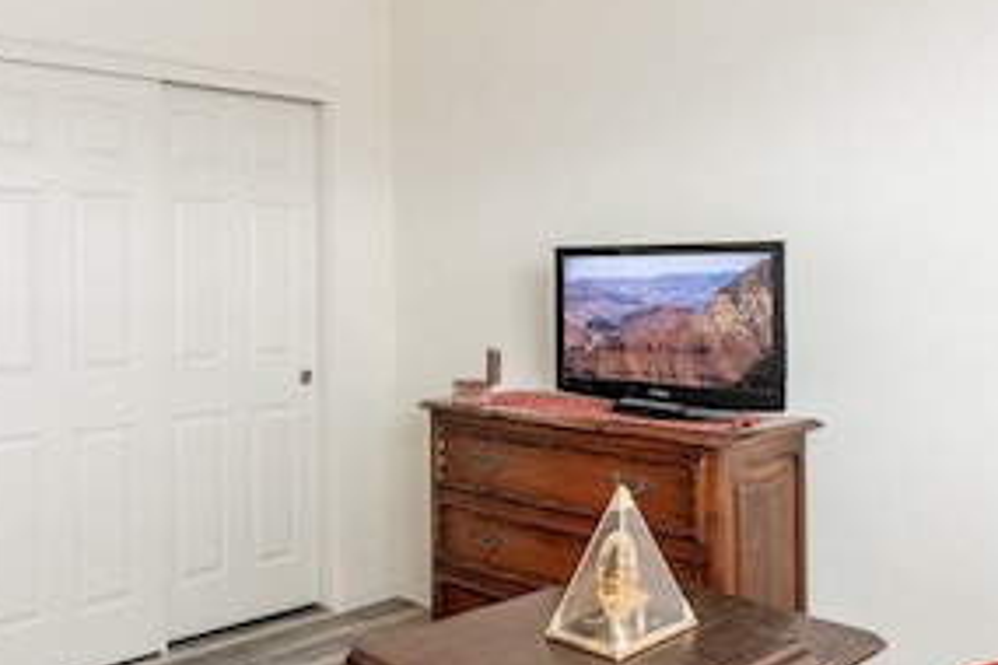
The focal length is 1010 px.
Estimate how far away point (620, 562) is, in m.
1.557
